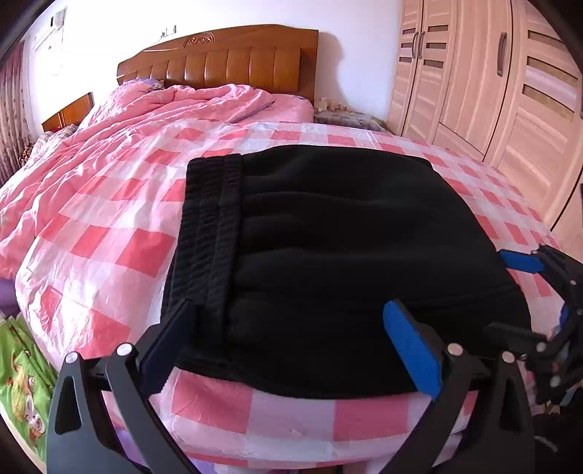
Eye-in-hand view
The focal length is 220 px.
Q1. checking depth order, point (253, 130) or point (253, 252) nearer the camera? Answer in JSON.
A1. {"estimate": "point (253, 252)"}

Q2. Now determine: point (378, 270) or point (462, 108), which is farther from the camera? Answer in JSON.
A2. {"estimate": "point (462, 108)"}

Q3. what is distance of point (364, 248) to the camera
[cm] Answer in JSON.
A3. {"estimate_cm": 15.0}

Q4. How far away does point (99, 175) sit from the point where this was shot? [cm] Answer in JSON.
A4. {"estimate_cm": 31.9}

Q5. Next, the distance between point (253, 130) and point (253, 252). [cm] Answer in JSON.
A5. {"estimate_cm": 42.8}

